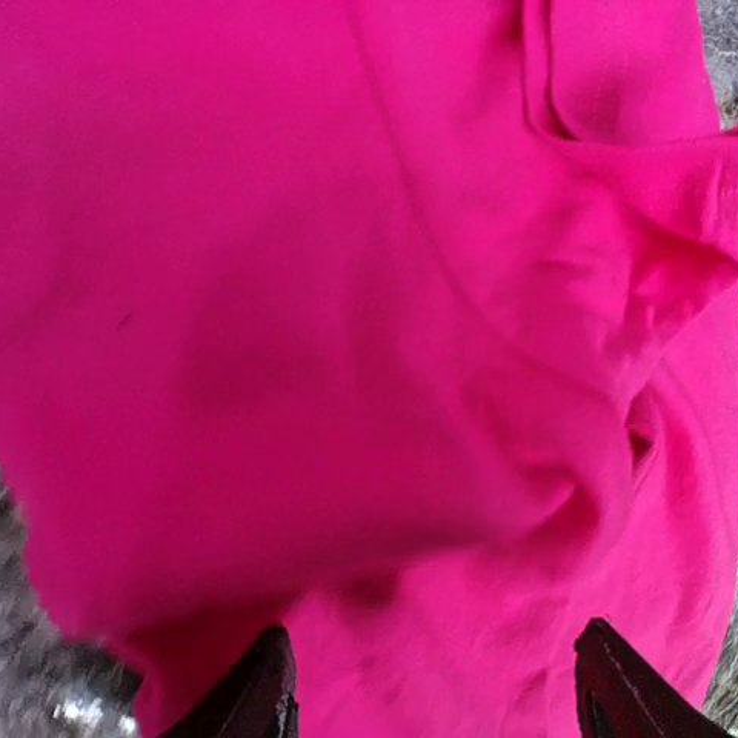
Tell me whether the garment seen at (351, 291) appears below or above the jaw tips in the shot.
Above.

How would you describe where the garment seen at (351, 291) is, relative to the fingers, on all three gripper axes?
17 millimeters left, 60 millimeters up and 37 millimeters forward.

